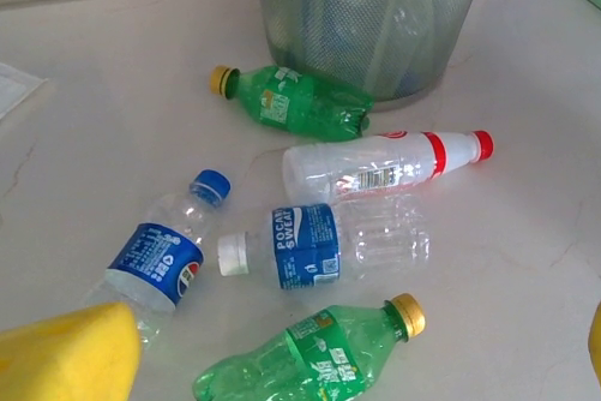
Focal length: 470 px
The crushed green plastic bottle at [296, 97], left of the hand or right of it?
left

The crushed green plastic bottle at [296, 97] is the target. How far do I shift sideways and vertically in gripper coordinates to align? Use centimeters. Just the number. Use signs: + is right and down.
[-5.9, 7.4]

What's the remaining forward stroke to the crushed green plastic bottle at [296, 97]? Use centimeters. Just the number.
34.7

